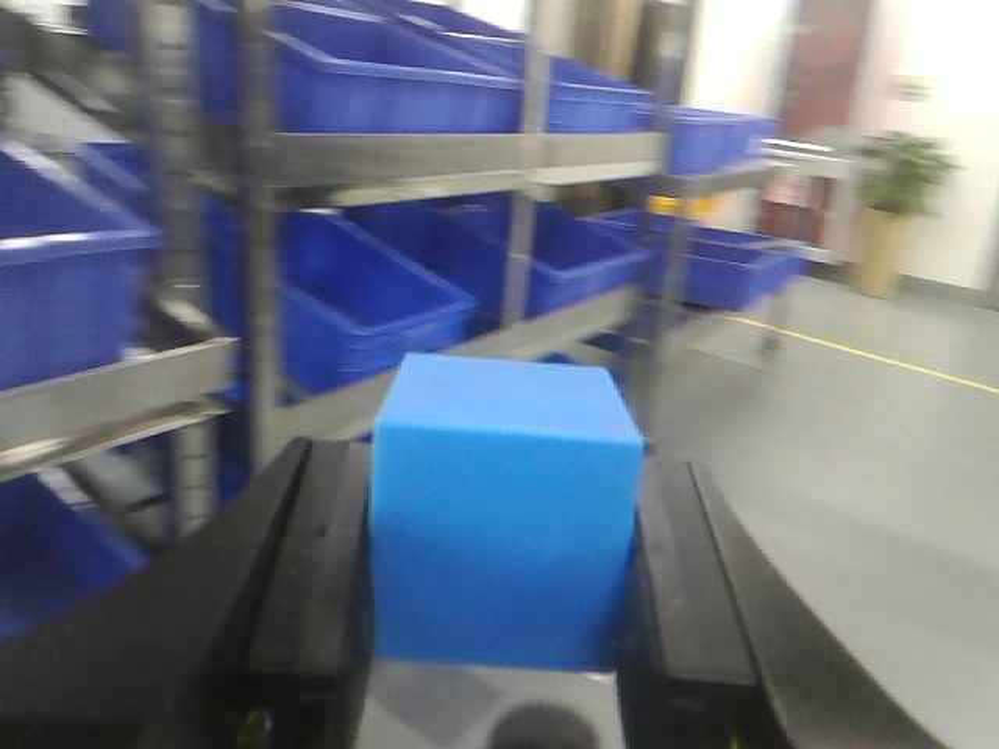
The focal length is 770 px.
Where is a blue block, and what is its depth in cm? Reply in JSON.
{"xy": [508, 461], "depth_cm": 9.2}
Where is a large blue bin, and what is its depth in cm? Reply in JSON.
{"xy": [359, 305], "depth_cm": 153.2}
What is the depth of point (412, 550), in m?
0.10
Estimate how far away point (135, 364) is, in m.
0.84
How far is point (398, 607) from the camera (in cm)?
10.0
